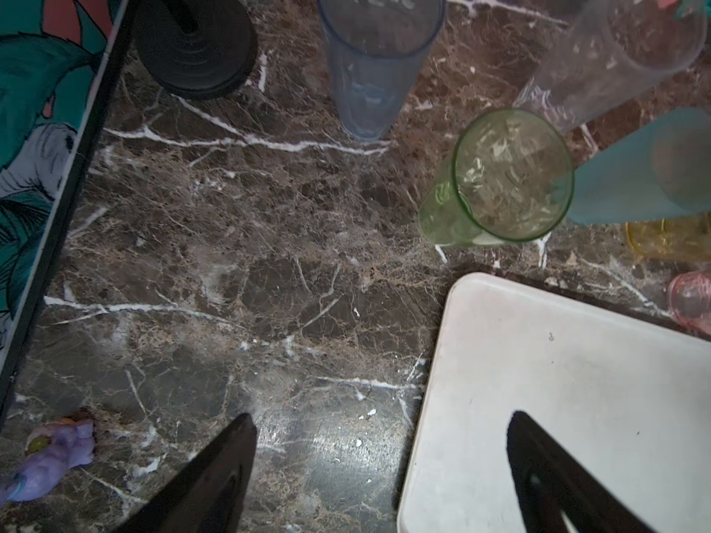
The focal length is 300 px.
How far to go forward till I'm level with the frosted teal tumbler at pixel (664, 174) (millimeters)?
172 millimetres
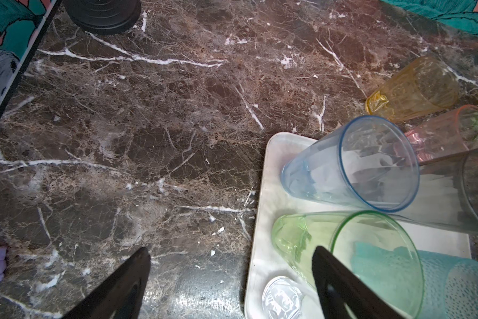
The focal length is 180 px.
How far to go forward till I'm level with the tray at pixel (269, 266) (millimeters)?
98 millimetres
